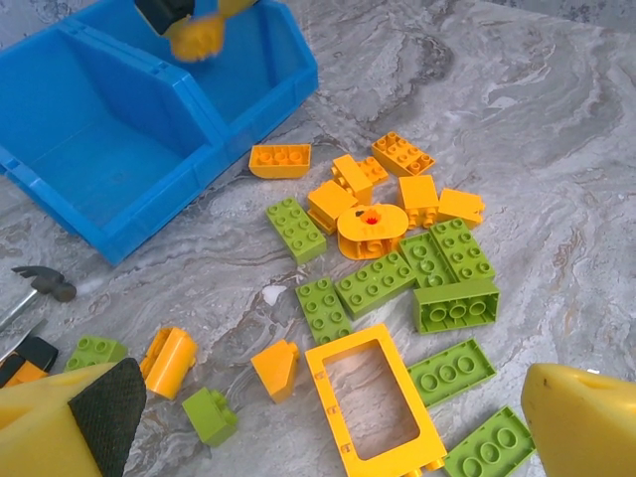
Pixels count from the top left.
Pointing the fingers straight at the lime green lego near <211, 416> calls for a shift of 8 centimetres left and 15 centimetres down.
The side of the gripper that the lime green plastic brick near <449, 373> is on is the right.
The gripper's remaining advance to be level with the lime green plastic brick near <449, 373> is 16 centimetres.
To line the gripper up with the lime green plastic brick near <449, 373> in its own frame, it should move 9 centimetres right and 15 centimetres down.
